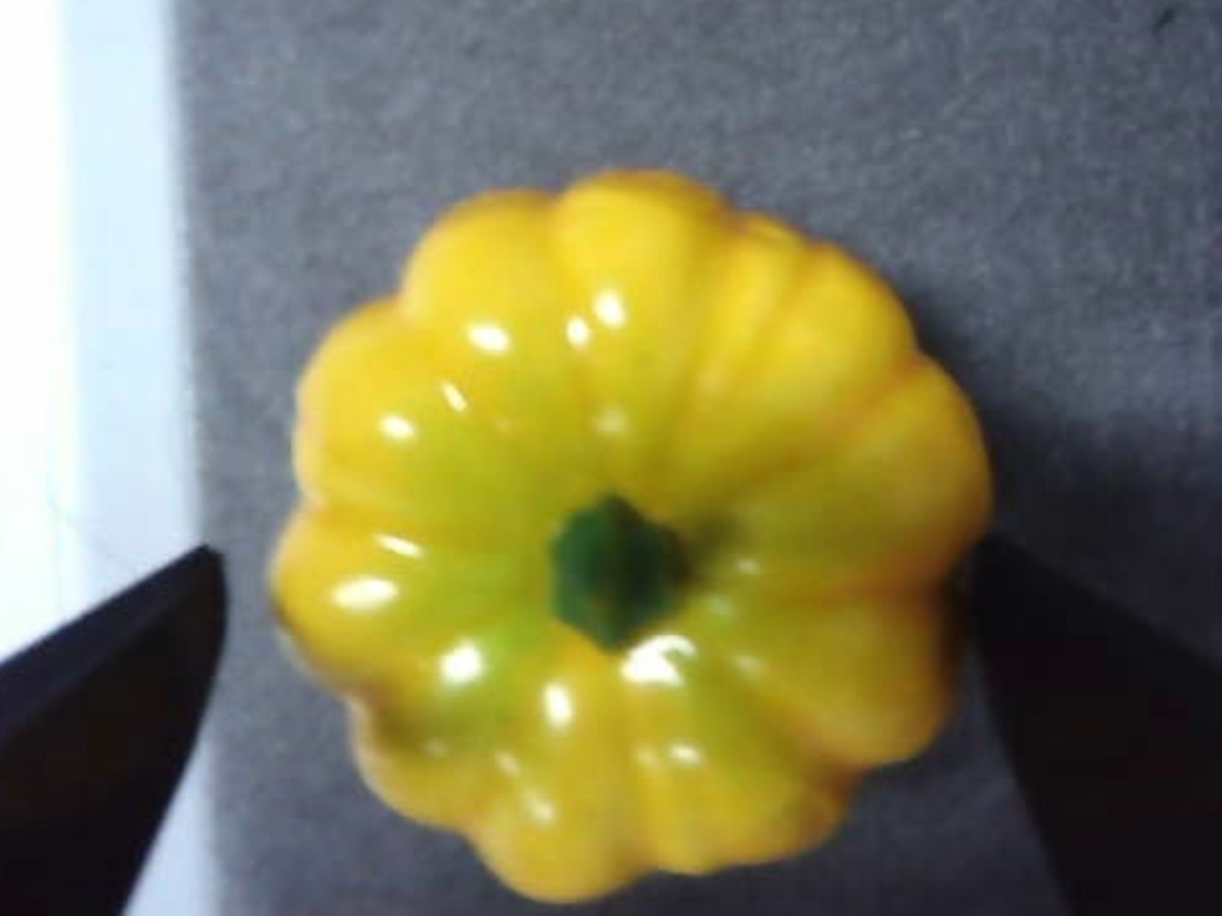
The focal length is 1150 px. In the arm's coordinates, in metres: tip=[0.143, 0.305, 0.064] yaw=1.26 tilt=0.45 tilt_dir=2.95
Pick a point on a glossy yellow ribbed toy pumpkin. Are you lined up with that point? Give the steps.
Glossy yellow ribbed toy pumpkin: pixel (628, 537)
Where the gripper would land: (606, 581)
Offset right in the picture ≈ 0.002 m
Offset up in the picture ≈ 0.007 m
Picture right, in the arm's axes = (cos(yaw), sin(yaw)) = (cos(1.26), sin(1.26)) = (0.306, 0.952)
Picture up, in the arm's axes = (-sin(yaw), cos(yaw)) = (-0.952, 0.306)
Move = offset right × picture right + offset up × picture up = 0.002 × (0.306, 0.952) + 0.007 × (-0.952, 0.306) = (-0.006, 0.004) m
Goal = tip + move = (0.143, 0.305) + (-0.006, 0.004) = (0.137, 0.309) m
Distance to move = √((-0.006)² + 0.004²) = 0.007 m
Lined up (within 0.02 m)? 0.007 < 0.02, so yes
